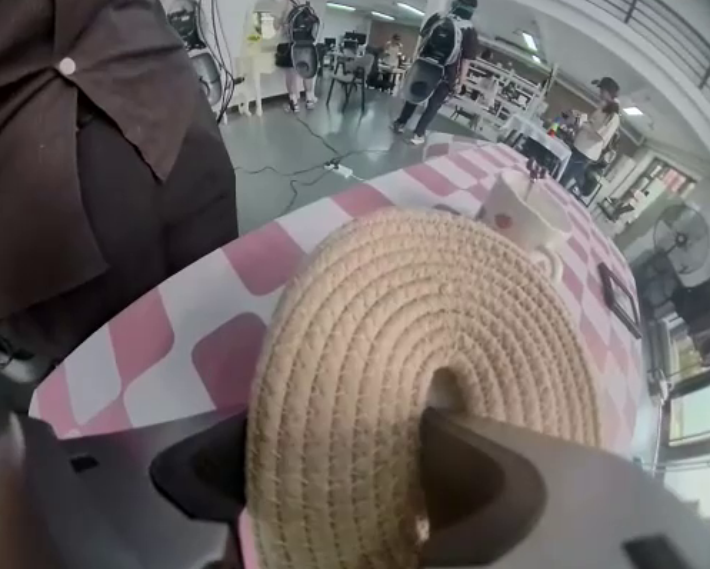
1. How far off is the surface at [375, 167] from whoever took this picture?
74.3 inches
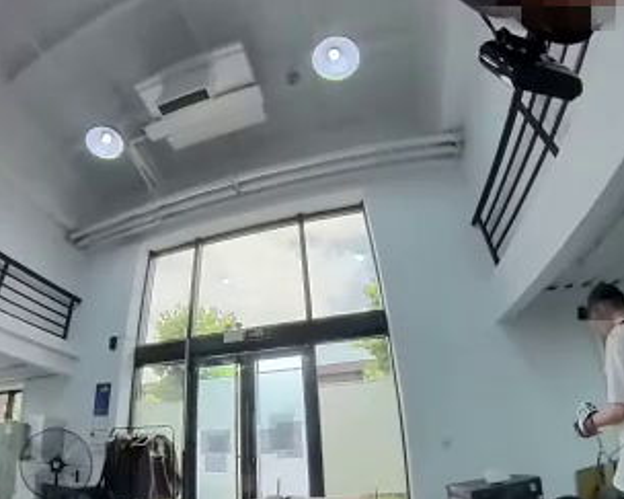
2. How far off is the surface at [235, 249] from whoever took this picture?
178.7 inches
